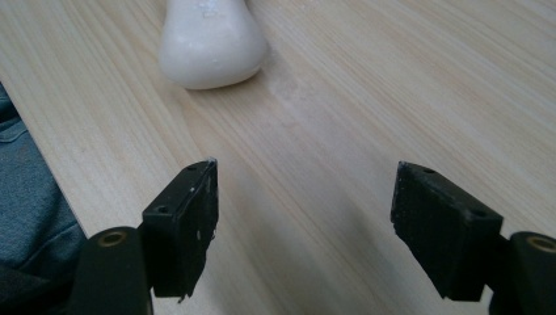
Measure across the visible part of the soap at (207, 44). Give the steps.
Actual span ≈ 5.0 cm
Edges: (160, 44), (268, 44)
Span in pixels = 268 - 160 = 108 px
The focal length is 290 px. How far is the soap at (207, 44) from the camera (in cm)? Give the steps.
Depth = focal length * actual span / span in pixels = 290 * 5.0 / 108 = 13.4 cm
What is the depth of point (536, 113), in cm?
14.4
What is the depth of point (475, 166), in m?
0.14
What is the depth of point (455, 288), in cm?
6.9
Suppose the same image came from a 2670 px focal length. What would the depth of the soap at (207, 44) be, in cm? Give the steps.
Depth = focal length * actual span / span in pixels = 2670 * 5.0 / 108 = 123.6 cm
